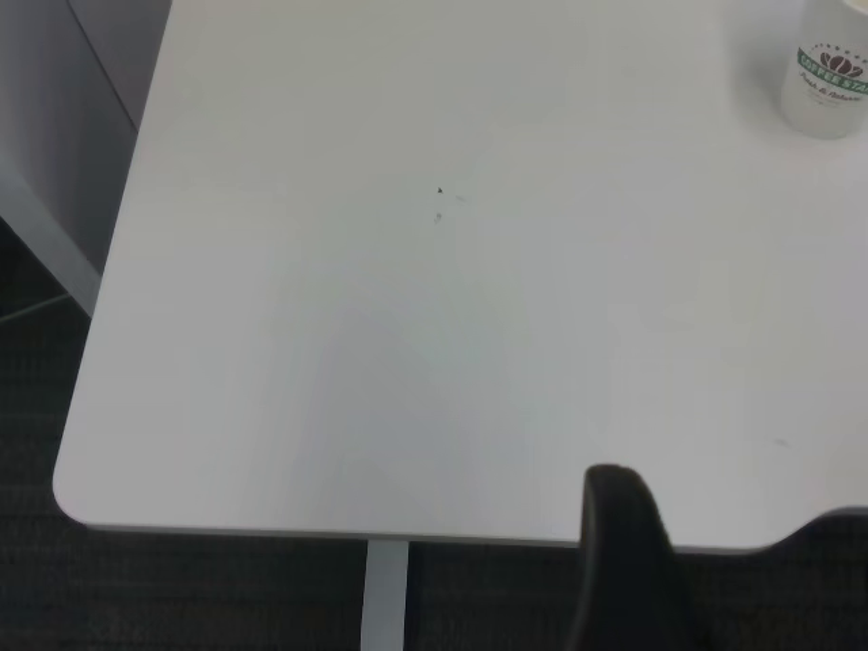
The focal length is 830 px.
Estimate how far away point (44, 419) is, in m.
1.454
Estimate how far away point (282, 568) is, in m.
1.327
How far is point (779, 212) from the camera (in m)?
0.553
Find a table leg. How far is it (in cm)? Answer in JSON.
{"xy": [387, 555], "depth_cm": 131.9}
